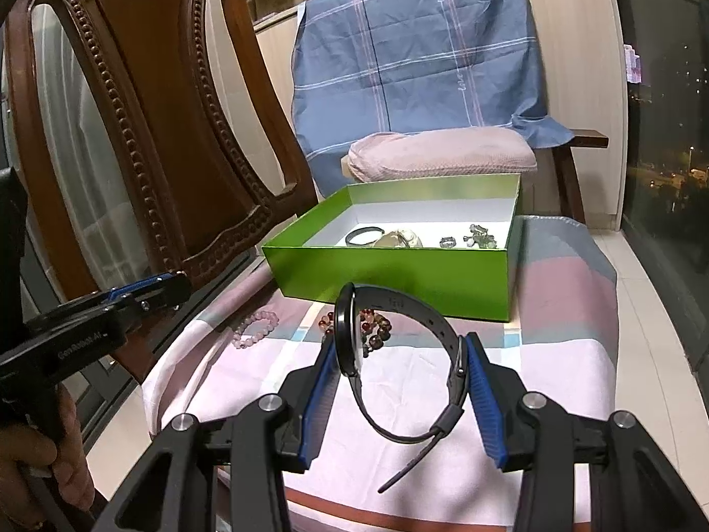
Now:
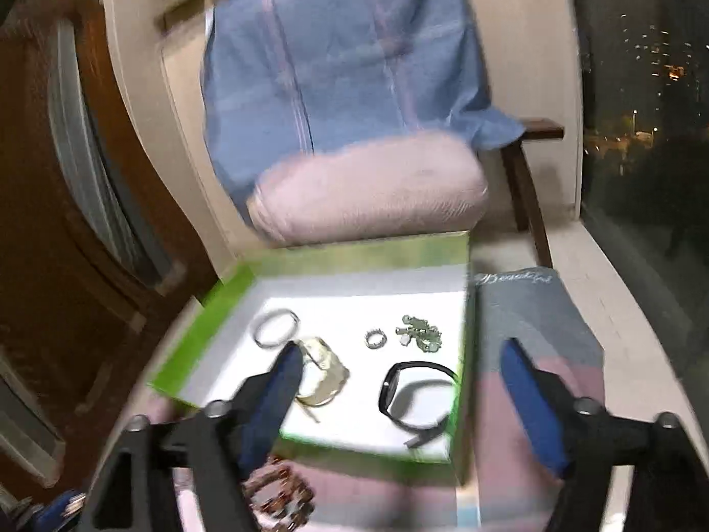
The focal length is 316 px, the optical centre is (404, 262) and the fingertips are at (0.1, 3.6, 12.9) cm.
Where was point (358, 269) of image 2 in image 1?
[437, 197]
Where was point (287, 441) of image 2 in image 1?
[384, 254]
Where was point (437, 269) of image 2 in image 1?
[496, 200]
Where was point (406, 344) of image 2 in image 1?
[471, 245]
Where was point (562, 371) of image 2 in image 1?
[582, 263]
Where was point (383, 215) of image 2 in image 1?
[458, 169]
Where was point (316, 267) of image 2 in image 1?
[403, 194]
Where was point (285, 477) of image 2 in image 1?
[370, 314]
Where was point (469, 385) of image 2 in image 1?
[515, 268]
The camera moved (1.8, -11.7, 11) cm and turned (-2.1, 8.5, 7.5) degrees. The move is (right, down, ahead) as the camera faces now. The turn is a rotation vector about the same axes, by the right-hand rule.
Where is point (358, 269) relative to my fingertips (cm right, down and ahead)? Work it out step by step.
In image 1: (437, 197)
Lens distortion: small
Without the rotation = (437, 197) rotated by (2.1, -8.5, -7.5) degrees = (381, 184)
Shift in y = 184 − 269 = -85 px
Pixels from centre = 184 − 262 = -78 px
Depth = (focal length × move down − pixels from centre × move ahead) ÷ shift = (316 × (-11.7) − (-78) × 11) ÷ (-85) = (-3697.2 − (-858)) ÷ (-85) = -2839.2 ÷ (-85) = 33.4 cm
Right of the camera = (x − centre x) × depth ÷ focal length = (358 − 404) × 33.4 ÷ 316 = -4.9 cm
Down from the camera = (y − centre y) × depth ÷ focal length = (269 − 262) × 33.4 ÷ 316 = 0.7 cm
From the fingertips = (right, down, depth) − fingertips = (-4.9, 0.7, 33.4) − (0.1, 3.6, 12.9) = (-5.0, -2.9, 20.5) cm
Between the fingers? no
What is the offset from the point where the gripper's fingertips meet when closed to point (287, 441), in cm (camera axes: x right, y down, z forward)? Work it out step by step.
In image 1: (384, 254)
Lens distortion: too large to triangulate
Estimated depth ≈ 15.6 cm
Right of the camera ≈ -7.0 cm
Down from the camera ≈ 10.6 cm
From the fingertips = (right, down, depth) − fingertips = (-7.0, 10.6, 15.6) − (0.1, 3.6, 12.9) = (-7.1, 7.0, 2.7) cm
Between the fingers? no
